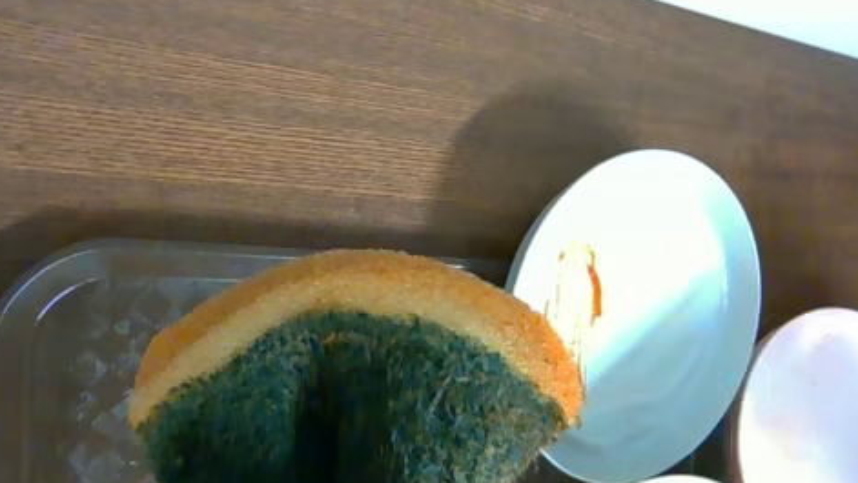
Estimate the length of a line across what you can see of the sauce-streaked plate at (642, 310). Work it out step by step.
Actual size ≈ 18.8 cm
Edge pixels: (606, 161), (676, 463)
Apparent size = sqrt((676 - 606)^2 + (463 - 161)^2) = 310 px
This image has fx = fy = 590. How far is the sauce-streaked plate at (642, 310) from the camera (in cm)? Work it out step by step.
Distance from the camera = focal length * actual size / apparent size = 590 * 18.8 / 310 = 35.8 cm
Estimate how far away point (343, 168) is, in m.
0.301
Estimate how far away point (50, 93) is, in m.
0.250
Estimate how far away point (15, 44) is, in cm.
24.5
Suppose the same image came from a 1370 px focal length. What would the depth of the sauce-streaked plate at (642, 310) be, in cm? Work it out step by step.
Distance from the camera = focal length * actual size / apparent size = 1370 * 18.8 / 310 = 83.1 cm
